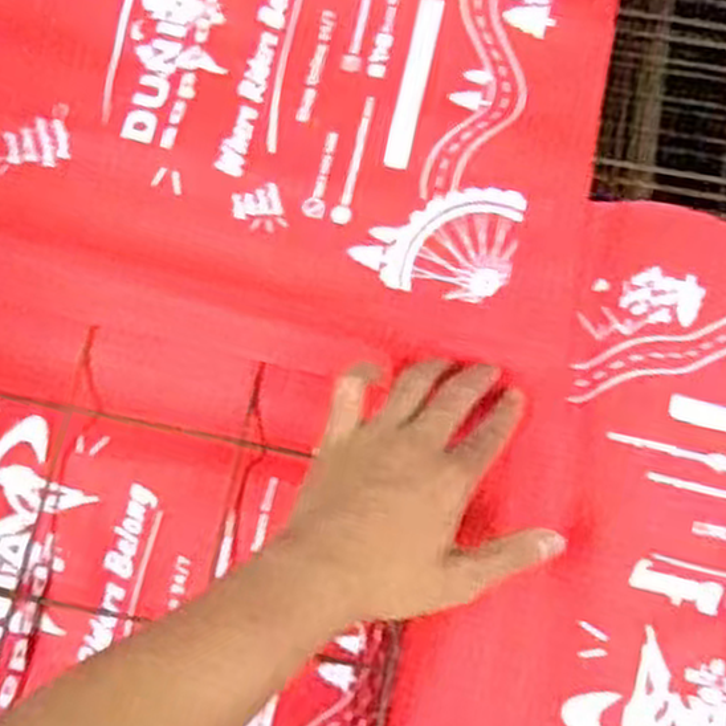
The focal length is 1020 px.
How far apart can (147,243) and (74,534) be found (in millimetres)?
169

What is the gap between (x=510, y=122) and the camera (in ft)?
1.981

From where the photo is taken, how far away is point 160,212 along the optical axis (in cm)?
59.5

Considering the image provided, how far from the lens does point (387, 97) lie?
24.06 inches

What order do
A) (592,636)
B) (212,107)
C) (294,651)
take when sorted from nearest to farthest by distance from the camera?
(294,651)
(592,636)
(212,107)

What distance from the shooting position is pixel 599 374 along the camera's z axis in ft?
1.869

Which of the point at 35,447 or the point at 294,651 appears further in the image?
the point at 35,447

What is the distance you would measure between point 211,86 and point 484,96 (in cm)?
16.6

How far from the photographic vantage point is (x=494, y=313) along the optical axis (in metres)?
0.581

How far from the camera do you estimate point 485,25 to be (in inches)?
24.13

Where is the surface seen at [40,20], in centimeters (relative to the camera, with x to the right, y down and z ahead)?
(-19.7, -20.9, 60.2)

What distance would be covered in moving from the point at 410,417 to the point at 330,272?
122mm

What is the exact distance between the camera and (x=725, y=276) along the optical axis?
58.6 centimetres

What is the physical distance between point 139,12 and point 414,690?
42.3 centimetres

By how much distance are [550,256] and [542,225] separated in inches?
0.74

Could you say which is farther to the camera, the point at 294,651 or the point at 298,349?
the point at 298,349

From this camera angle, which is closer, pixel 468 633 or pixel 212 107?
pixel 468 633

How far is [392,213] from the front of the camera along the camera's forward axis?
1.957ft

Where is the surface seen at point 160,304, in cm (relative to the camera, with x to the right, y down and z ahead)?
(-11.7, -3.5, 58.8)

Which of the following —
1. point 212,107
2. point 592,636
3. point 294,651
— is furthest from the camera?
point 212,107

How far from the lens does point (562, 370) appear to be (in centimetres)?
57.3

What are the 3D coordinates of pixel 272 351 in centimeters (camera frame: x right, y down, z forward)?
(-5.2, -0.7, 58.3)

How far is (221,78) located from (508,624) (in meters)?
0.354
